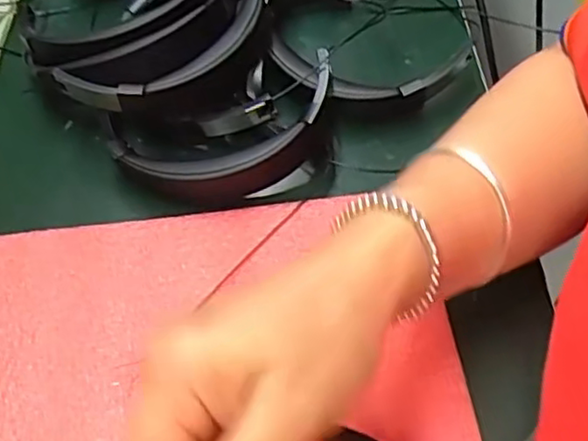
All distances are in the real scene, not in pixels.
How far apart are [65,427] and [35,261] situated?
9.7 cm

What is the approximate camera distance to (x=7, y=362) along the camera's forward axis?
13.13 inches

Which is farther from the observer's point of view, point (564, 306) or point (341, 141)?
point (341, 141)

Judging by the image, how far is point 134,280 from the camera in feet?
1.172

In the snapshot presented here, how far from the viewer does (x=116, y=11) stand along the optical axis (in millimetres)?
478

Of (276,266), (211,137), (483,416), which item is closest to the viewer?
(483,416)

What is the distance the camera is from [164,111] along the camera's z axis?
1.278 ft

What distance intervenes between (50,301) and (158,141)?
0.122 meters

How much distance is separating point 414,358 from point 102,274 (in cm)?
16.9

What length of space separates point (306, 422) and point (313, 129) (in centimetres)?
21.4

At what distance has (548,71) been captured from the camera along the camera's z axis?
1.076 feet

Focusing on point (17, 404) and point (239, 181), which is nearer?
point (17, 404)

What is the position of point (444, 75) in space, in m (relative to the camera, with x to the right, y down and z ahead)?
(0.095, -0.091, 0.421)

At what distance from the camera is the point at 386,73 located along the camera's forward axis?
1.481ft

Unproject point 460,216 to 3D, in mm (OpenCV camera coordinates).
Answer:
(66, -2, 264)

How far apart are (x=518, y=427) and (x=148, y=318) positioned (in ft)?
0.618

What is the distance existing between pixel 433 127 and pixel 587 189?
5.89 inches

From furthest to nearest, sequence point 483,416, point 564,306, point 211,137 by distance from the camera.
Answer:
point 211,137 → point 483,416 → point 564,306

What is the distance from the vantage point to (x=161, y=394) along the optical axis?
0.647 ft

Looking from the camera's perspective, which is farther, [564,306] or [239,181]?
[239,181]

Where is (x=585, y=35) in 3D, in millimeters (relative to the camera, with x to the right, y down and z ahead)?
(135, -85, 309)

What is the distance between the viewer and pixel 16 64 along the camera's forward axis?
0.456 m

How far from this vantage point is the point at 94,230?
376 mm
